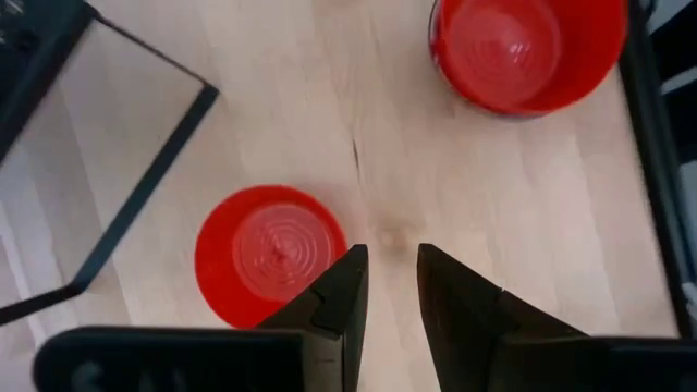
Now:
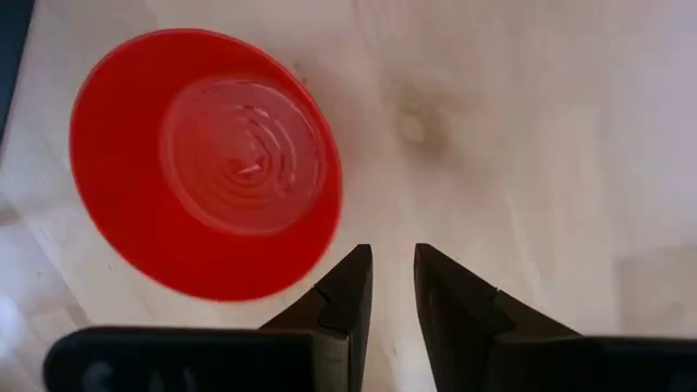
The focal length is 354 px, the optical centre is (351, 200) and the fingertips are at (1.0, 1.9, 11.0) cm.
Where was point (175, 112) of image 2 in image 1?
[247, 223]
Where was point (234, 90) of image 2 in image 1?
[285, 212]
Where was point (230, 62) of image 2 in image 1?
[287, 197]
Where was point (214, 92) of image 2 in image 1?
[272, 212]
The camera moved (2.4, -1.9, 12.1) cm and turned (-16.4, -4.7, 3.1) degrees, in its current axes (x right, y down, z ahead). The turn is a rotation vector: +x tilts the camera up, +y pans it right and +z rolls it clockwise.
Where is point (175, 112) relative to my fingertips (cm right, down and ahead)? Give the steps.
Same point in image 1: (247, 223)
Lens distortion: small
With the camera's turn undone = (247, 223) rotated by (16.4, 4.7, -3.1) degrees = (275, 126)
Disparity in x = 275 - 175 = 100 px
Pixels from centre = 275 - 351 = -76 px
Depth = (focal length * move right - pixels from centre * move ahead) / disparity = (354 * 2.4 - (-76) * 12.1) / 100 = (849.6 - (-919.6)) / 100 = 1769.2 / 100 = 17.7 cm
Right of the camera = (x - centre x) * depth / focal length = (175 - 351) * 17.7 / 354 = -8.8 cm
Down from the camera = (y - centre y) * depth / focal length = (112 - 200) * 17.7 / 354 = -4.4 cm
From the fingertips = (right, down, depth) - fingertips = (-8.8, -4.4, 17.7) - (1.0, 1.9, 11.0) = (-9.8, -6.3, 6.7) cm
Between the fingers? no
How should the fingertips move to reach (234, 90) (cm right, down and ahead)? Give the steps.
Same point in image 1: (285, 212)
Lens distortion: small
With the camera's turn undone = (285, 212) rotated by (16.4, 4.7, -3.1) degrees = (311, 112)
Disparity in x = 311 - 234 = 77 px
Pixels from centre = 311 - 351 = -40 px
Depth = (focal length * move right - pixels from centre * move ahead) / disparity = (354 * 2.4 - (-40) * 12.1) / 77 = (849.6 - (-484)) / 77 = 1333.6 / 77 = 17.3 cm
Right of the camera = (x - centre x) * depth / focal length = (234 - 351) * 17.3 / 354 = -5.7 cm
Down from the camera = (y - centre y) * depth / focal length = (90 - 200) * 17.3 / 354 = -5.4 cm
From the fingertips = (right, down, depth) - fingertips = (-5.7, -5.4, 17.3) - (1.0, 1.9, 11.0) = (-6.7, -7.3, 6.3) cm
Between the fingers? no
